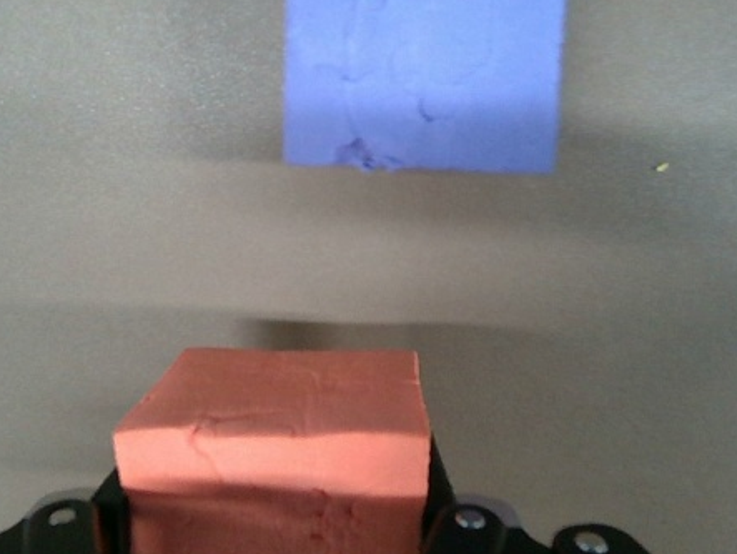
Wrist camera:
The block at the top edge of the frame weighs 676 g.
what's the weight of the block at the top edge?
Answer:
It weighs 676 g.
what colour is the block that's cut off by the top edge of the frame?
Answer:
It's blue, leaning slightly purple.
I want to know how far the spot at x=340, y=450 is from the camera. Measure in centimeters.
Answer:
About 12.2 centimetres from the camera.
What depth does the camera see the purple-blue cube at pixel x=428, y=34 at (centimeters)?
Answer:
Approximately 14.0 centimetres.
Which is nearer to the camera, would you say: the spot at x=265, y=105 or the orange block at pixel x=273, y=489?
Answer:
The orange block at pixel x=273, y=489, I think.
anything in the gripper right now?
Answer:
Yes, a pinkish-red block is between its black jaws.
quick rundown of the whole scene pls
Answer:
A pinkish-red block sits between the black gripper parts at the bottom of the frame, and a blue block with a dented edge is partly in view at the top. Both are over a plain grey surface with soft shadows. There's also a tiny yellowish speck on the right.
